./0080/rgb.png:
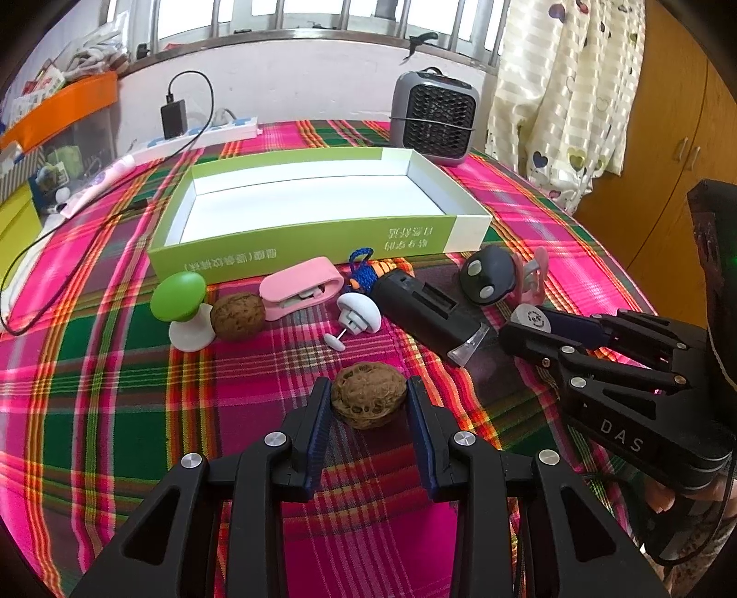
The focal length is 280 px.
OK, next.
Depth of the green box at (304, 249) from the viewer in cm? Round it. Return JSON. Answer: {"estimate_cm": 17}
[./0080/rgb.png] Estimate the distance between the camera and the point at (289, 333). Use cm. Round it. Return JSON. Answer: {"estimate_cm": 15}
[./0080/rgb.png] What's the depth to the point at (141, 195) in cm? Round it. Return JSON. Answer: {"estimate_cm": 24}
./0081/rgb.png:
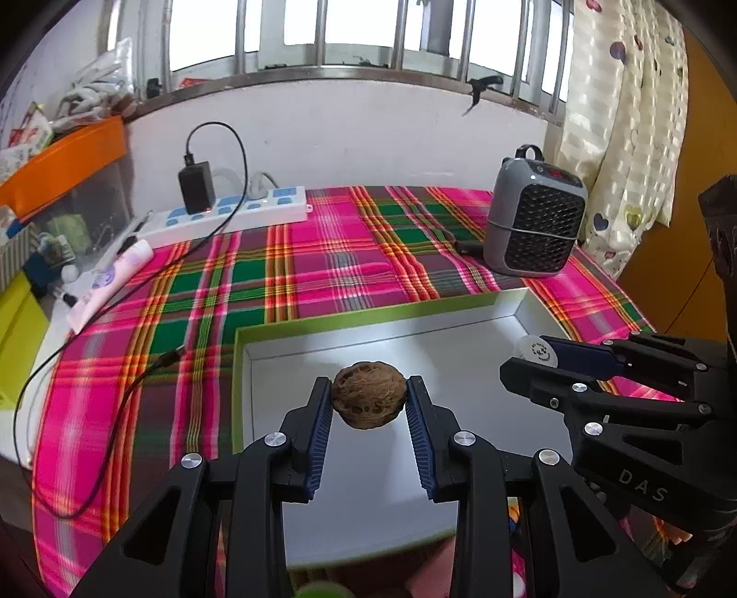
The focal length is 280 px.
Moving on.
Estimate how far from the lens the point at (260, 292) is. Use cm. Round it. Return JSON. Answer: {"estimate_cm": 25}
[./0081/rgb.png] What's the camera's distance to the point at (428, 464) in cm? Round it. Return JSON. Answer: {"estimate_cm": 7}
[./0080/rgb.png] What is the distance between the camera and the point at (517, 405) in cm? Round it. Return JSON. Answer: {"estimate_cm": 13}
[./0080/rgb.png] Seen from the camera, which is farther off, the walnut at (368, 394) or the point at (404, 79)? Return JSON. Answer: {"estimate": "point at (404, 79)"}
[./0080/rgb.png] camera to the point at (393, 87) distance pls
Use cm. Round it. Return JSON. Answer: {"estimate_cm": 51}
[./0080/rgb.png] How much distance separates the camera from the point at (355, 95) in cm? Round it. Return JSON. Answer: {"estimate_cm": 50}
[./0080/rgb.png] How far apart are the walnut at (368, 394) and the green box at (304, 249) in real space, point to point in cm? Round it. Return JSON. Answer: {"estimate_cm": 10}
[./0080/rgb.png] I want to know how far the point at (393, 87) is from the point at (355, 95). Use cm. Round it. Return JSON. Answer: {"estimate_cm": 9}
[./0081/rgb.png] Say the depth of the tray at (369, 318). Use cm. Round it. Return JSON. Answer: {"estimate_cm": 20}
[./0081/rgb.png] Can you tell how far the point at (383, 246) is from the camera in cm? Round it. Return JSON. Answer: {"estimate_cm": 32}
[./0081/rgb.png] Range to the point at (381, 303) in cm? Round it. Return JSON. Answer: {"estimate_cm": 25}
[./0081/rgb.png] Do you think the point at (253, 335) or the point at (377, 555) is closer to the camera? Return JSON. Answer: {"estimate": "point at (377, 555)"}
